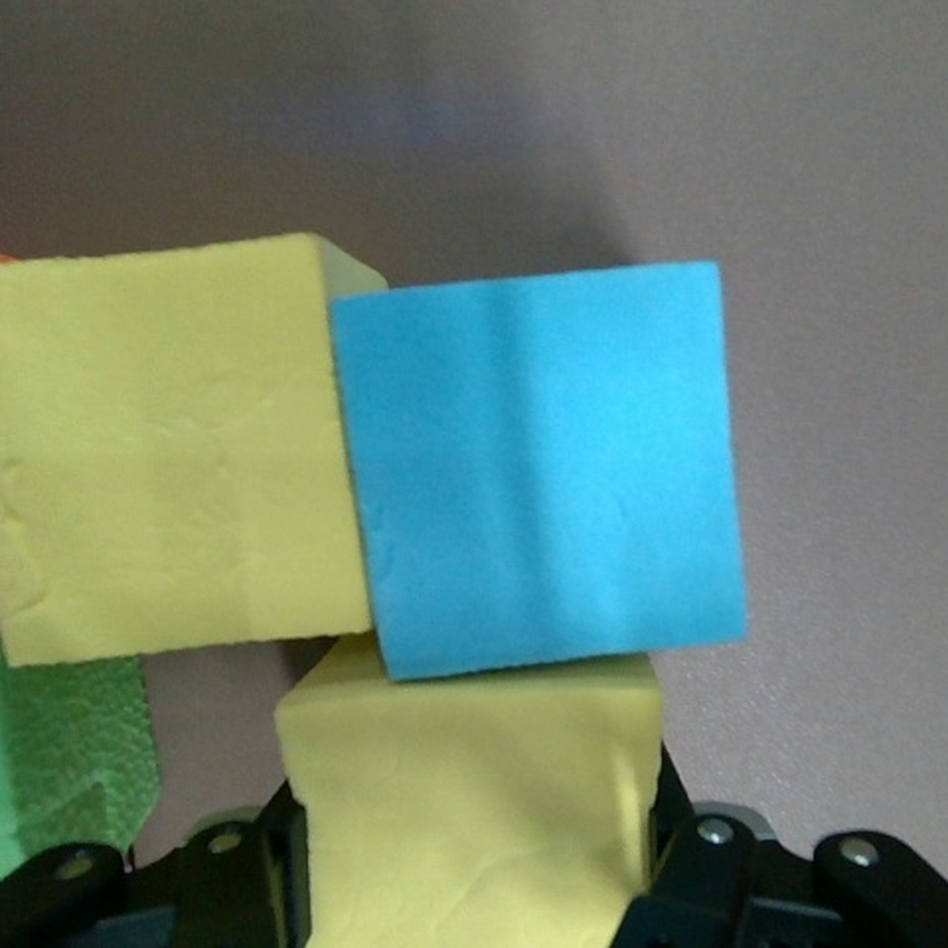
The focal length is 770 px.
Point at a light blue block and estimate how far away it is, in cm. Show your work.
Location: (540, 419)
Opposite edges: (522, 278), (565, 659)
Apparent size = sqrt((565 - 522)**2 + (659 - 278)**2) = 383 px
Real size ~ 6.0 cm
Distance = focal length * real size / apparent size = 770 * 6.0 / 383 = 12.1 cm
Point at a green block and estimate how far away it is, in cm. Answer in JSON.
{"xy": [30, 759], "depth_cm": 12.9}
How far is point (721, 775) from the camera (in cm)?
19.1
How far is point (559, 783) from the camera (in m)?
0.12
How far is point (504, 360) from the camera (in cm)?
11.7
